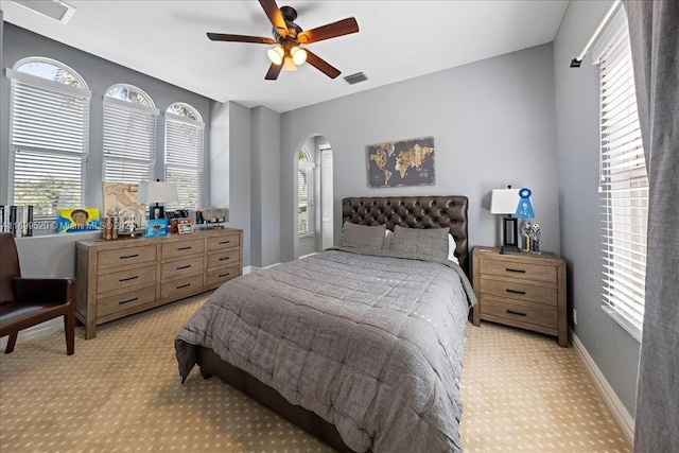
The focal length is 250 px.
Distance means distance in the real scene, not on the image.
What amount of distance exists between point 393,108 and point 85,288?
13.3ft

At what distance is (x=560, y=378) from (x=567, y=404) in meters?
0.29

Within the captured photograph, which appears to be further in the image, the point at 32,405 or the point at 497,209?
the point at 497,209

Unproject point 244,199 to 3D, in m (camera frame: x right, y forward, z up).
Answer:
(-1.66, 4.43, 0.47)

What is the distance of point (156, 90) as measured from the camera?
141 inches

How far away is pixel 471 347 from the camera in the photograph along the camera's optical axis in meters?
2.23

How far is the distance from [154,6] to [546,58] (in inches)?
149

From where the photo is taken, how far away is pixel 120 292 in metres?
2.57

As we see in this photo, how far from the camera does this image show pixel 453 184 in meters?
3.14

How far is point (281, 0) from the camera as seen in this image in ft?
6.88

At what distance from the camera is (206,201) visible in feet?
14.3

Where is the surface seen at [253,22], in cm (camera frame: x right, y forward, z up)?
(-81, 237, 191)

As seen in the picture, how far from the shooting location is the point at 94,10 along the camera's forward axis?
220cm

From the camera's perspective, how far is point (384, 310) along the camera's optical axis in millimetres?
1367

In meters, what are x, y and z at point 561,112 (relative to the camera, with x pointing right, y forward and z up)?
(2.11, 2.39, 1.08)

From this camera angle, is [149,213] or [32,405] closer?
[32,405]

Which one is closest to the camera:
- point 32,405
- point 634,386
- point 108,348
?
point 634,386

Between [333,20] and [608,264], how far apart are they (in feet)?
9.48

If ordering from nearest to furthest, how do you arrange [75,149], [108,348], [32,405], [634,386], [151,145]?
[634,386], [32,405], [108,348], [75,149], [151,145]

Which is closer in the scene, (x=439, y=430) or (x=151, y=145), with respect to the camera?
(x=439, y=430)

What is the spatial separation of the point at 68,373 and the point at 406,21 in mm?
4020

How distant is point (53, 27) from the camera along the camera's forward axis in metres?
2.38

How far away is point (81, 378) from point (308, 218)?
4259 mm
